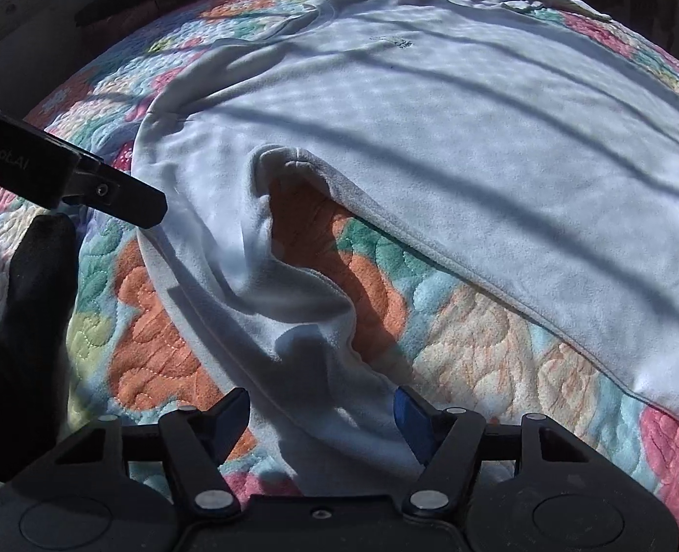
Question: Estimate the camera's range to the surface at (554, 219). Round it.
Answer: Approximately 0.21 m

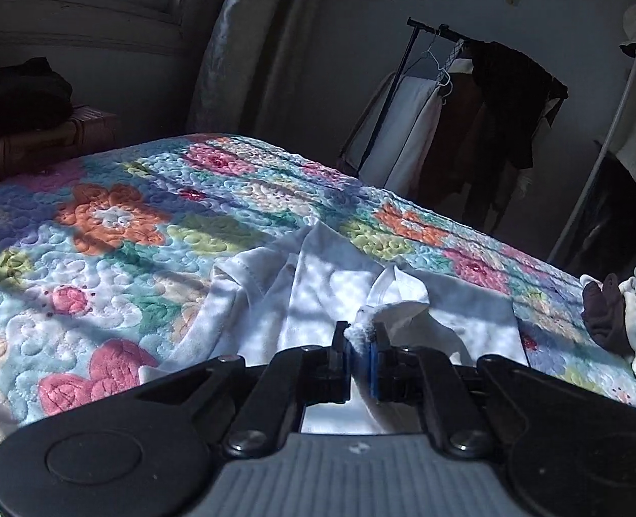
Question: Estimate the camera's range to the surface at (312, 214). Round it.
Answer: Approximately 0.67 m

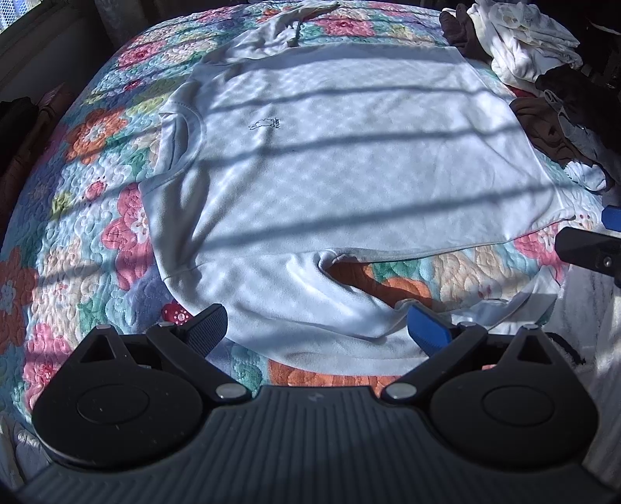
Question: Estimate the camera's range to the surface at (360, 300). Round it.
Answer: Approximately 0.26 m

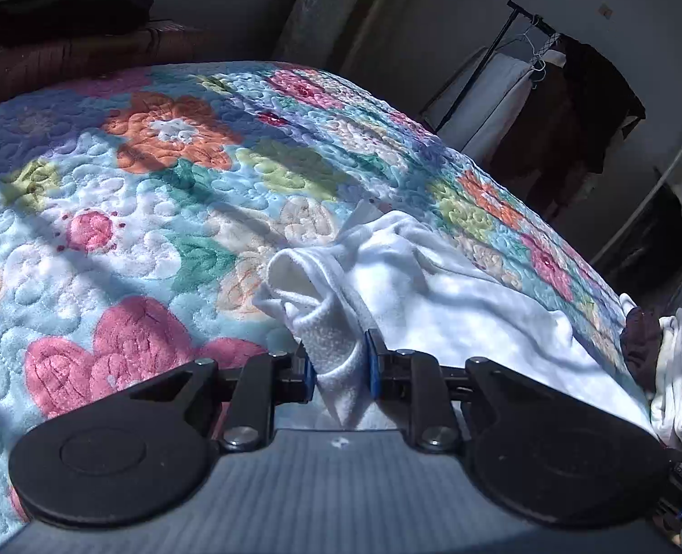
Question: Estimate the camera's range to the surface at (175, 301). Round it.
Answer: Approximately 0.20 m

